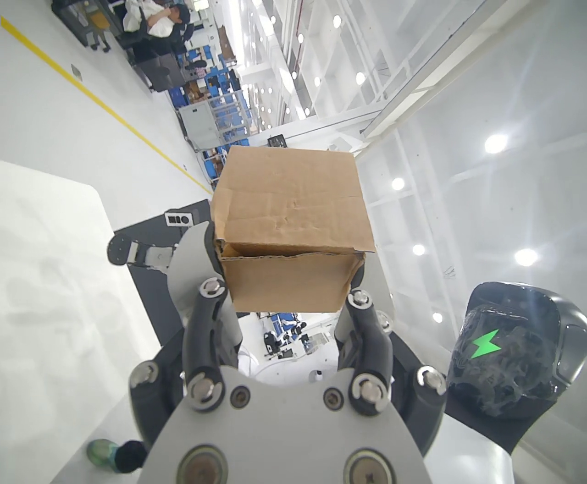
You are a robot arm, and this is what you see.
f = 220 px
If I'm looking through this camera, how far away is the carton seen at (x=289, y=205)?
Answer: 0.3 feet
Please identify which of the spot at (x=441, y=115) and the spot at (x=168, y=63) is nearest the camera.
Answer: The spot at (x=168, y=63)
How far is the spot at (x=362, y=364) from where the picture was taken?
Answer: 0.2 feet
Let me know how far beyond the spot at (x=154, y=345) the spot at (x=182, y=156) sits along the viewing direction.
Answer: 13.4 feet
